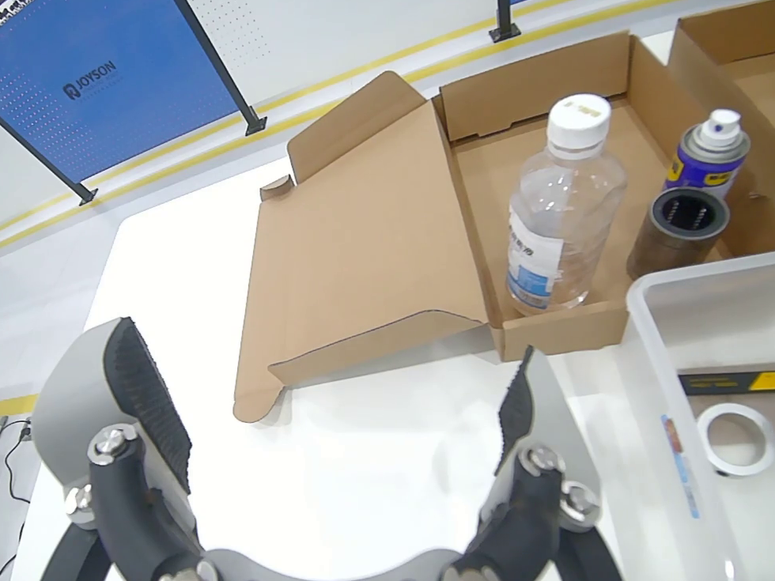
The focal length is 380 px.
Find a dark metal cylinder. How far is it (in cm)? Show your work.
Pixel: (684, 222)
Opposite edges: (643, 223), (708, 252)
Size in the image = sqrt((708 - 643)^2 + (252 - 223)^2) = 71 px
True size: about 4.8 cm
Depth = focal length * true size / size in the image = 380 * 4.8 / 71 = 25.7 cm
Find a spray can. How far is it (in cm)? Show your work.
Pixel: (712, 149)
Opposite edges: (697, 188), (728, 110)
Size in the image = sqrt((728 - 697)^2 + (188 - 110)^2) = 84 px
True size: about 5.3 cm
Depth = focal length * true size / size in the image = 380 * 5.3 / 84 = 24.0 cm
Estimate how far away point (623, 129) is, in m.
0.394
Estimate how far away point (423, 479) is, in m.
0.315
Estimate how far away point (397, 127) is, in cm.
44.6
